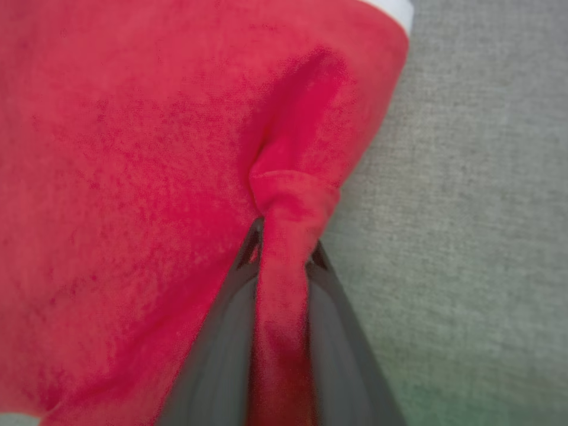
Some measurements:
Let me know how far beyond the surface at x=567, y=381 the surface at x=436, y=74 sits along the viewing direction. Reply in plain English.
The additional distance from the camera to the surface at x=436, y=74, beyond the surface at x=567, y=381, is 2.4 cm.
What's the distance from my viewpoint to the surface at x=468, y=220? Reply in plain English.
In camera coordinates, the surface at x=468, y=220 has a depth of 8.7 cm.
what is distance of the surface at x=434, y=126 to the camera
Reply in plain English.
Relative to the camera, the surface at x=434, y=126 sits at a depth of 9.5 cm.
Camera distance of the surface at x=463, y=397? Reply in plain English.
From the viewpoint of this photo, the surface at x=463, y=397 is 8.0 cm away.
